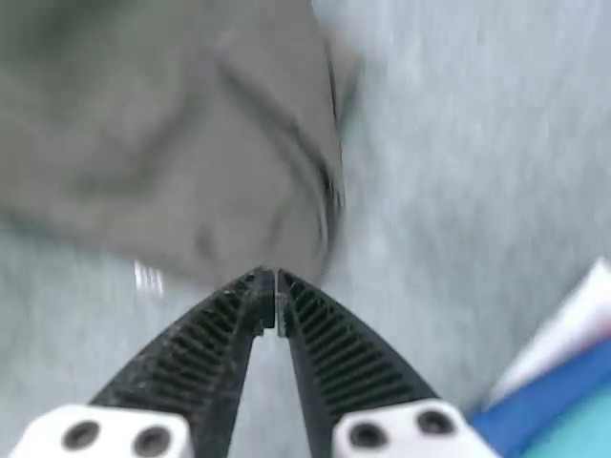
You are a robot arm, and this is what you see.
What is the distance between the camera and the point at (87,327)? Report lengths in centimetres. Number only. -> 24.0
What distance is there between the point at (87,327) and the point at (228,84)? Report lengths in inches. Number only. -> 6.0
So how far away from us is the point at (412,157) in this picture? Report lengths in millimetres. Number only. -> 228
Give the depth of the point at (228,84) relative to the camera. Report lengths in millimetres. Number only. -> 216
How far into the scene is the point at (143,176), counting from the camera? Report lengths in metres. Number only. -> 0.224
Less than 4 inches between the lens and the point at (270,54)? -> no
